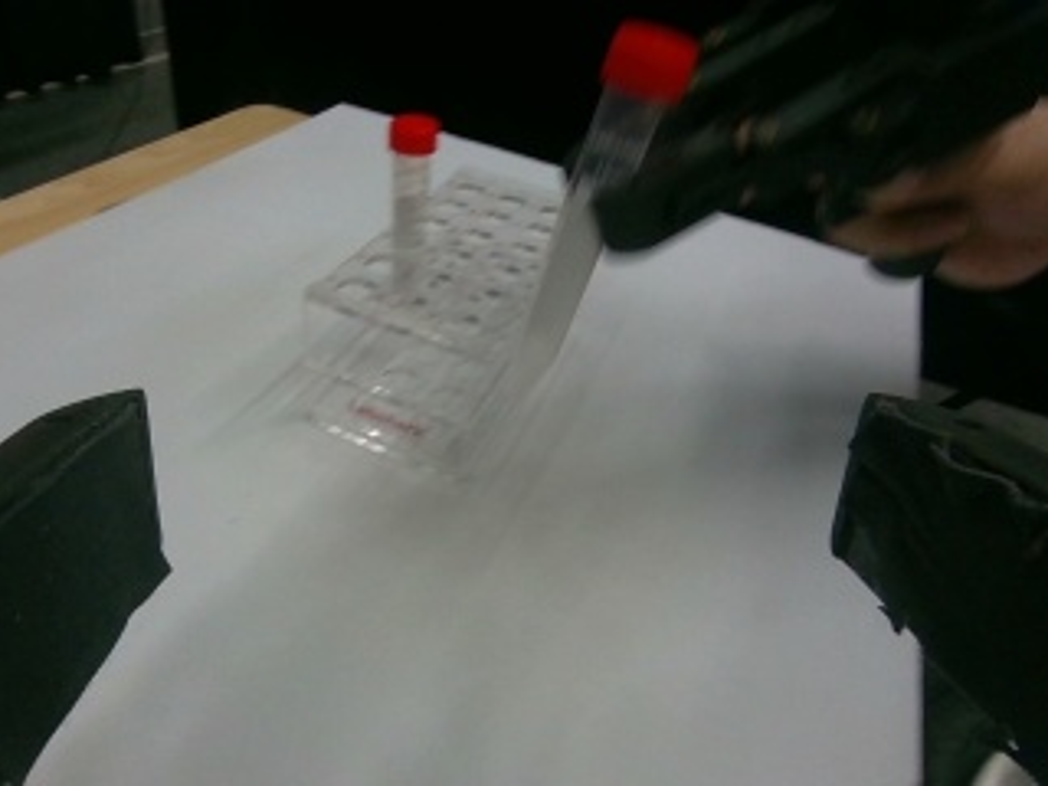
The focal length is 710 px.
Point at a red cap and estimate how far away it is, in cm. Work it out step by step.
Pixel: (653, 54)
Opposite edges: (609, 48), (690, 75)
Apparent size = sqrt((690 - 609)^2 + (75 - 48)^2) = 85 px
Actual size: about 2.1 cm
Distance from the camera = focal length * actual size / apparent size = 710 * 2.1 / 85 = 17.5 cm
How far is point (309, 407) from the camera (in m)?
0.339
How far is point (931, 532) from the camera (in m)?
0.075
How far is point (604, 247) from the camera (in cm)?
20.1
